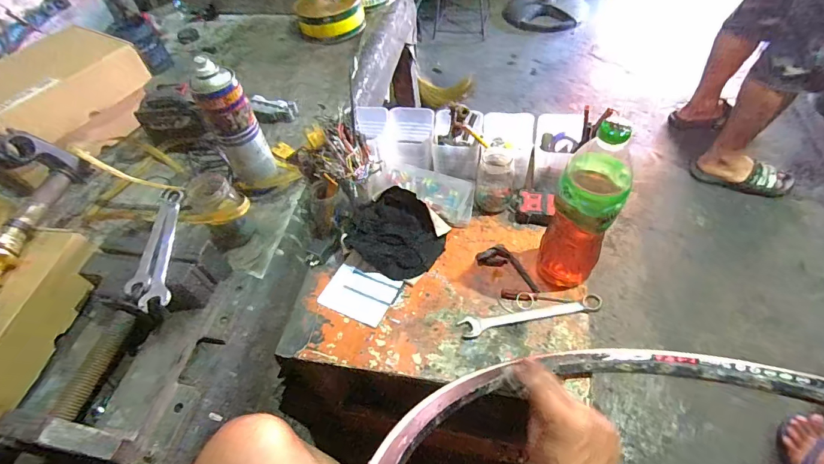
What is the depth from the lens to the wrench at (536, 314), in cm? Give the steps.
Edges: (468, 328), (601, 298)
Physical size parallel to the image plane ~ 19.9 cm
Apparent size = sqrt((601 - 468)**2 + (328 - 298)**2) = 136 px
Focal length ~ 410 px
Depth = focal length * physical size / apparent size = 410 * 19.9 / 136 = 60.0 cm
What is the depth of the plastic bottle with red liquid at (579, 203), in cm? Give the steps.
Edges: (626, 120), (546, 284)
Physical size parallel to the image plane ~ 23.9 cm
Apparent size = sqrt((626 - 546)**2 + (284 - 120)**2) = 182 px
Depth = focal length * physical size / apparent size = 410 * 23.9 / 182 = 53.8 cm
